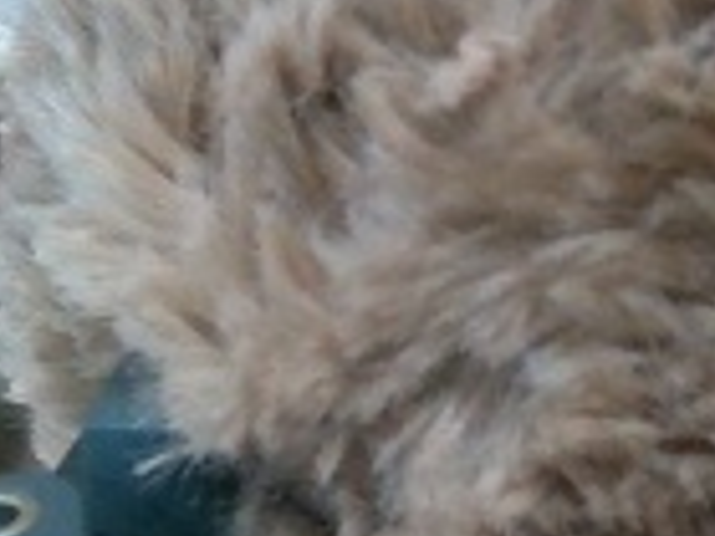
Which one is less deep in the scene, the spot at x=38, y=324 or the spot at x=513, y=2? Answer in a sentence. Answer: I'd say the spot at x=513, y=2.
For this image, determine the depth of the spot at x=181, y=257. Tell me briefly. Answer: 8.5 cm, roughly.
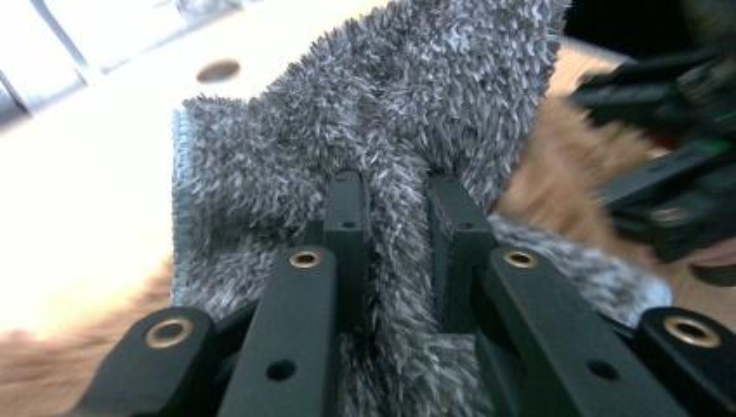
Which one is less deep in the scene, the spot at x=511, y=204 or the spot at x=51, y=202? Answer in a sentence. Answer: I'd say the spot at x=511, y=204.
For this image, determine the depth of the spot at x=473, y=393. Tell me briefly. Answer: 7.2 cm, roughly.
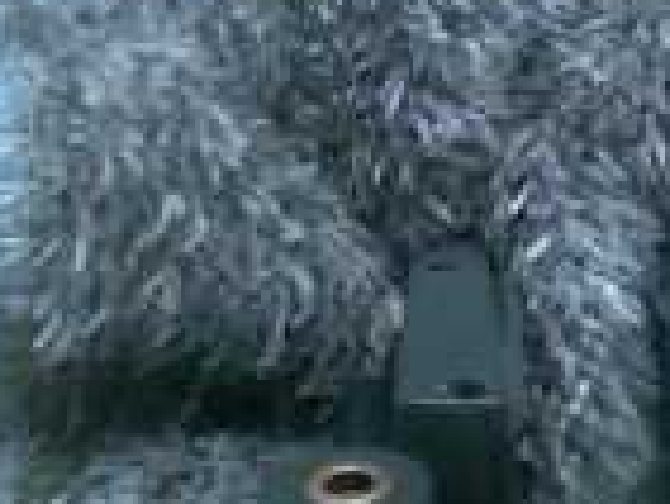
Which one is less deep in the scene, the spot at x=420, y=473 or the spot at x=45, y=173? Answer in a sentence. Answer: I'd say the spot at x=420, y=473.
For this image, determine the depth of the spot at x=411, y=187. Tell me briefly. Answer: 11.5 cm, roughly.
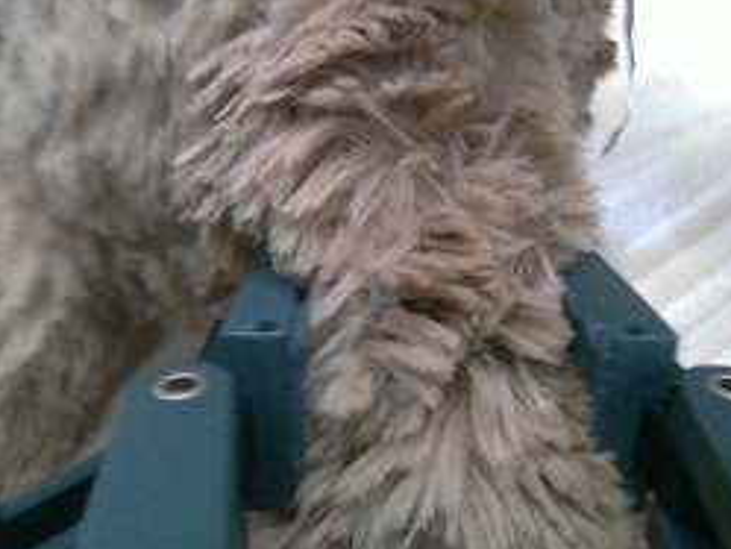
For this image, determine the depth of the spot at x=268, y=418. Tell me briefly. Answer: 7.9 cm, roughly.
